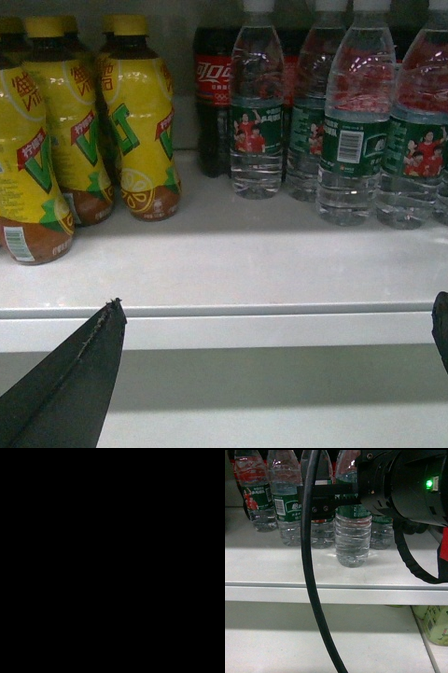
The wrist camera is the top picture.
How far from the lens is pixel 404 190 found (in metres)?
0.371

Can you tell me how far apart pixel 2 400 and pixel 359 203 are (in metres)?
0.373

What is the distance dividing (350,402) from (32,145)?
0.475 metres

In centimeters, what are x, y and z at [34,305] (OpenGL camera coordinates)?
(-15.2, -6.6, -30.7)

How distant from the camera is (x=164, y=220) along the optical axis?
425 mm

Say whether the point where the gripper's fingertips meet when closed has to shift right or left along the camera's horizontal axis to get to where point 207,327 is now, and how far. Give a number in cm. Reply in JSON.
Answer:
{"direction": "left", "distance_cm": 2.7}

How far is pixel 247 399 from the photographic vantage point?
1.631 feet

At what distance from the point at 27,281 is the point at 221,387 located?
30.4 centimetres

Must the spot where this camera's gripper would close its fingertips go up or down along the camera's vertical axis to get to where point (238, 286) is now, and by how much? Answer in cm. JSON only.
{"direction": "down", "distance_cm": 2.8}

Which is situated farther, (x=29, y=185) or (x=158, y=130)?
(x=158, y=130)

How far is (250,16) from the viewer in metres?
0.383

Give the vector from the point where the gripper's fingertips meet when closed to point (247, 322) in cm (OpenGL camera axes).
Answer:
(0.5, -5.3, -19.6)

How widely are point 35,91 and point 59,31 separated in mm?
77

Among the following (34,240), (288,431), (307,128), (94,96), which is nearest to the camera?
(34,240)

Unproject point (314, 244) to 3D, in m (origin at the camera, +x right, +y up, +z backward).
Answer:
(0.091, -0.020, -0.375)

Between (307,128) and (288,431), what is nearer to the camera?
(307,128)

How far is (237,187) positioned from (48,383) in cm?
40.9

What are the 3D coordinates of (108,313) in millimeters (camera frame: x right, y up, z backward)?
(-28, -22, -91)

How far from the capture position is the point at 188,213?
43.8cm

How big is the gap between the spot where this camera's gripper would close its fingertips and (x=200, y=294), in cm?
22.0

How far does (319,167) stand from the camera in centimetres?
39.6

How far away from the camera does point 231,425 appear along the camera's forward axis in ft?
1.533

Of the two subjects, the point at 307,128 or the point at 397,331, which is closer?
the point at 397,331

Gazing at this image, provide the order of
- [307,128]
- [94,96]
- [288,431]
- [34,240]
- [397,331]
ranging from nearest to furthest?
[397,331]
[34,240]
[94,96]
[307,128]
[288,431]

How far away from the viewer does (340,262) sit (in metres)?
0.346

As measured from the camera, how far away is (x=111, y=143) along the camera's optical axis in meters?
0.403

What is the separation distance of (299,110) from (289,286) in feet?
0.665
